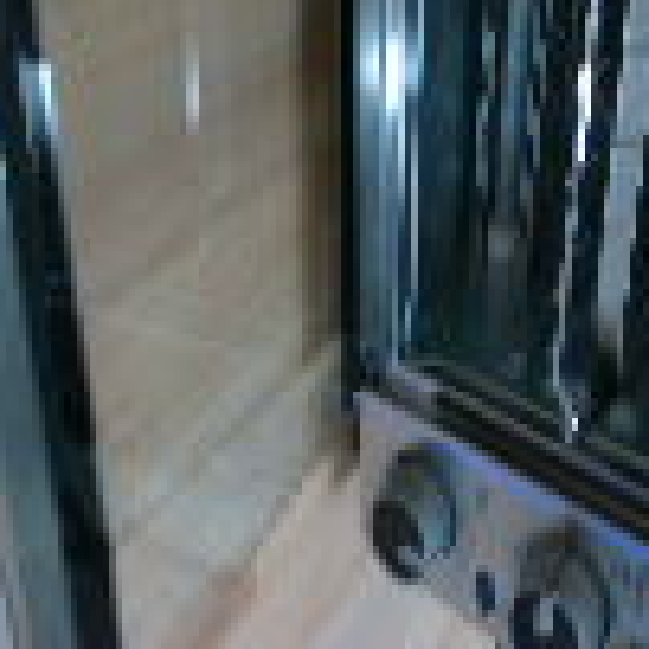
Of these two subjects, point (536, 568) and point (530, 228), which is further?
point (530, 228)

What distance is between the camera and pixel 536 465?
318 mm

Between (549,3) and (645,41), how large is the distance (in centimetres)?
11.2

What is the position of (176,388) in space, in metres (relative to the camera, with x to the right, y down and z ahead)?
(-0.053, 0.017, 0.283)

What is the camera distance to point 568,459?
12.23 inches

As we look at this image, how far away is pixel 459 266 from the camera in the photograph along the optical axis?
406 millimetres

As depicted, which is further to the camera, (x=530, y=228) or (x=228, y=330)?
(x=530, y=228)

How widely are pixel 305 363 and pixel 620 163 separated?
0.138m

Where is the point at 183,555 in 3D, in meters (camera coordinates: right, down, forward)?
(-0.053, 0.065, 0.297)

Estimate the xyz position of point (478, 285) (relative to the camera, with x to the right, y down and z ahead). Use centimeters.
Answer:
(7.6, -1.4, 39.3)

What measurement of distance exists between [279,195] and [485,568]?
14.6cm

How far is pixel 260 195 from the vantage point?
0.994 feet

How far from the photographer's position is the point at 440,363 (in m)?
0.351

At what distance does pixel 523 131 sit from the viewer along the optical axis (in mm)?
394

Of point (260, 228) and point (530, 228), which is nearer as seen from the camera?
point (260, 228)

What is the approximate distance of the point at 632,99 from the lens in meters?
0.282

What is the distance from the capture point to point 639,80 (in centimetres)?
27.8

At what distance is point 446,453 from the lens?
13.25 inches

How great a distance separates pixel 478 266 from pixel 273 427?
135 millimetres

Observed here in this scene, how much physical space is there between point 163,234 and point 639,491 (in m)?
0.187

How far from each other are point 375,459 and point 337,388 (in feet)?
0.099
